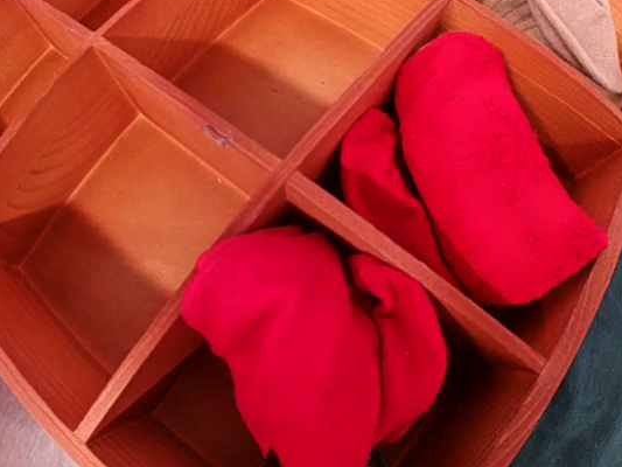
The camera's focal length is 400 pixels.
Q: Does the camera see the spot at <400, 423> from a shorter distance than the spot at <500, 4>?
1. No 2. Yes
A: 2.
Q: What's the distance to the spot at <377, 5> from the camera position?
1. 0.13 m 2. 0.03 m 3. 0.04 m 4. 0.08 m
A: 1.
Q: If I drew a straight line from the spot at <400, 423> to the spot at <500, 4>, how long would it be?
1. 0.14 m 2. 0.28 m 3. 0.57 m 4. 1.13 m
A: 1.
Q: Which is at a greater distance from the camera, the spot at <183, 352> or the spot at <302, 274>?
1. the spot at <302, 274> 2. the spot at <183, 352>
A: 2.
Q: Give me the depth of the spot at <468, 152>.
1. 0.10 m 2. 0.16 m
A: 1.
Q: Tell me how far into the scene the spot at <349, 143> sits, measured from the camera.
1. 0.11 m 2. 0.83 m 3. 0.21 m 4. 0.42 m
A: 1.
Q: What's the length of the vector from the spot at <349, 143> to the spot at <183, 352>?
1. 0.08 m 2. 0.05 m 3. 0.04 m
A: 1.
